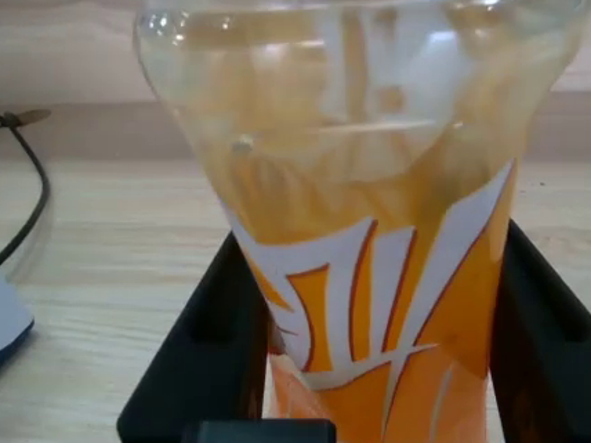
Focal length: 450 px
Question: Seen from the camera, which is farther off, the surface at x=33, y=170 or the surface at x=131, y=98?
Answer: the surface at x=131, y=98

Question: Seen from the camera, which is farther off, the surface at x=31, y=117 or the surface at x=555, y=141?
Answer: the surface at x=31, y=117

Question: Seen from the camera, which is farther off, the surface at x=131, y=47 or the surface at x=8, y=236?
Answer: the surface at x=131, y=47

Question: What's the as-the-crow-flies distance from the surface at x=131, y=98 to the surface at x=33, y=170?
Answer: approximately 152 millimetres

